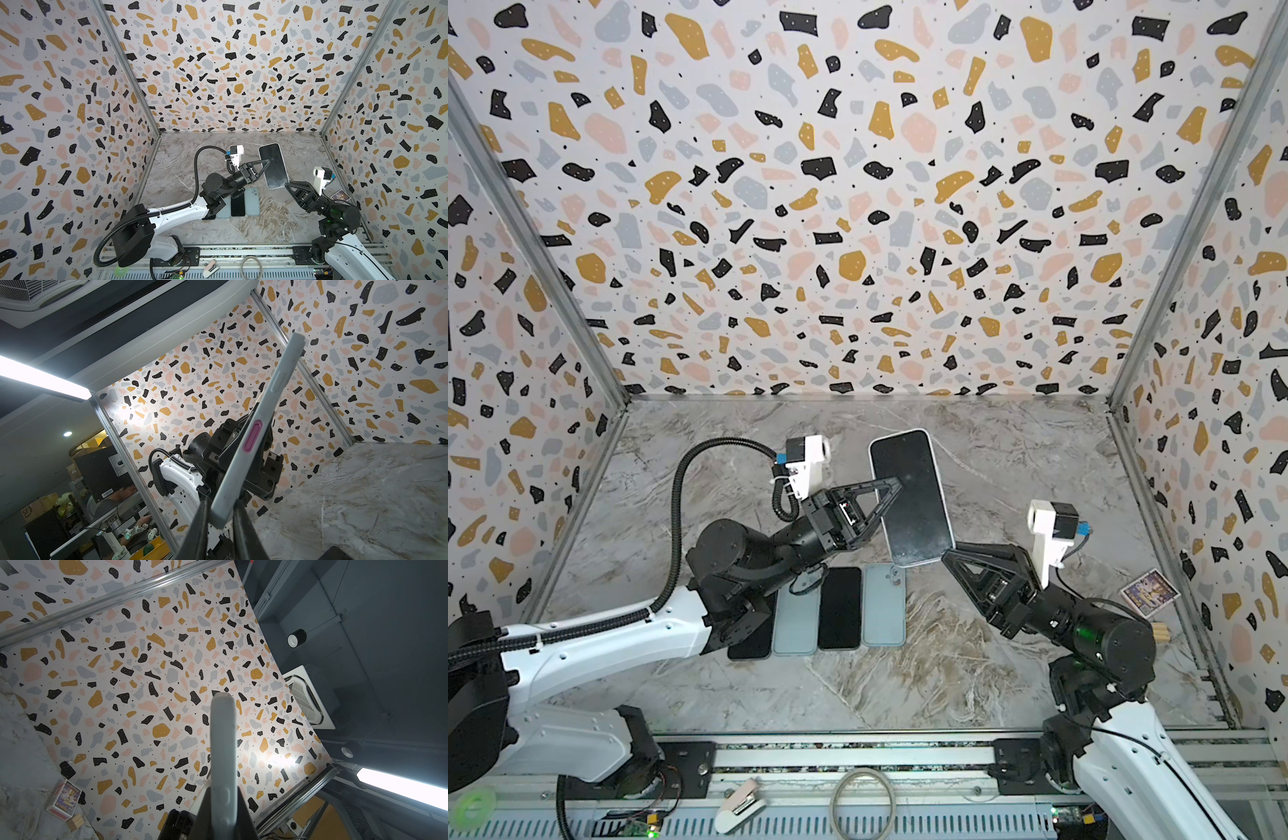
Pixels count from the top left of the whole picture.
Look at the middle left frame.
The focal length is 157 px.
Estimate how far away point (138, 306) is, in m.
1.786
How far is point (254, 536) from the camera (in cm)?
6.5
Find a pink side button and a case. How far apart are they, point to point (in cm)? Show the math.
Pink side button: at (253, 436), depth ~ 9.5 cm
Case: at (262, 415), depth ~ 9.9 cm
Gap in the image plane ~ 1.4 cm
Depth gap = 9.9 - 9.5 = 0.4 cm
Straight-line distance = sqrt(gap in the image plane**2 + depth gap**2) = sqrt(1.4**2 + 0.4**2) = 1.5 cm
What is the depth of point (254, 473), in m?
0.174
